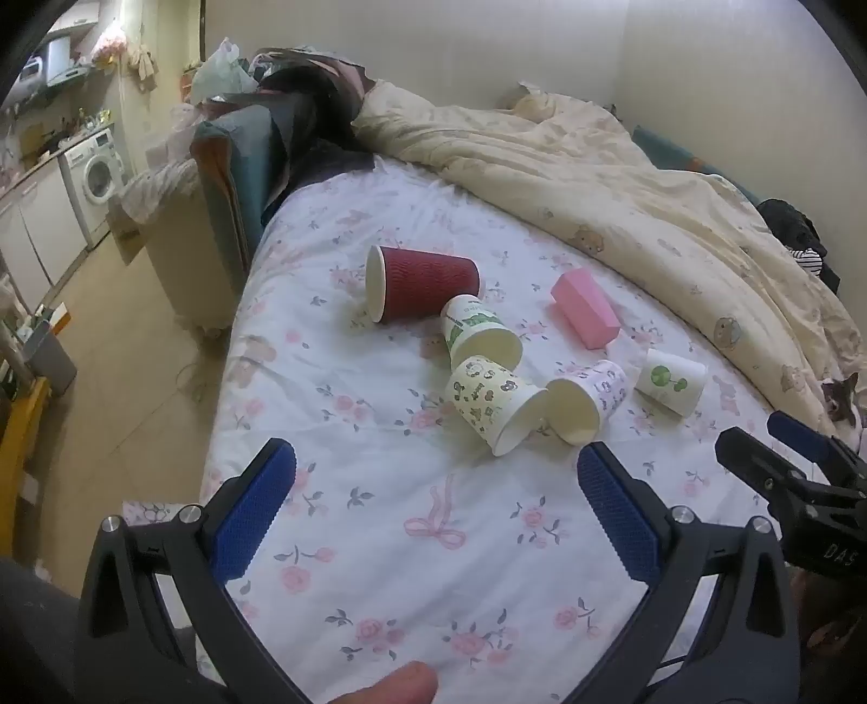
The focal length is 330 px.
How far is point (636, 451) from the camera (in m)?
0.294
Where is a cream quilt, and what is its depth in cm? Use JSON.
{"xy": [552, 160], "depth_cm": 71.6}
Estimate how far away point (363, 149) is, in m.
0.873
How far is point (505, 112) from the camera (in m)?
1.092
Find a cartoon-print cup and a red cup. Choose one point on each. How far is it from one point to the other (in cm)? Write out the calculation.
Cartoon-print cup: pixel (504, 406), depth ~ 25.0 cm
Red cup: pixel (405, 282), depth ~ 34.0 cm
Gap in the image plane ~ 14.1 cm
Depth gap = 34.0 - 25.0 = 9.0 cm
Total distance = sqrt(gap in the image plane**2 + depth gap**2) = sqrt(14.1**2 + 9.0**2) = 16.7 cm
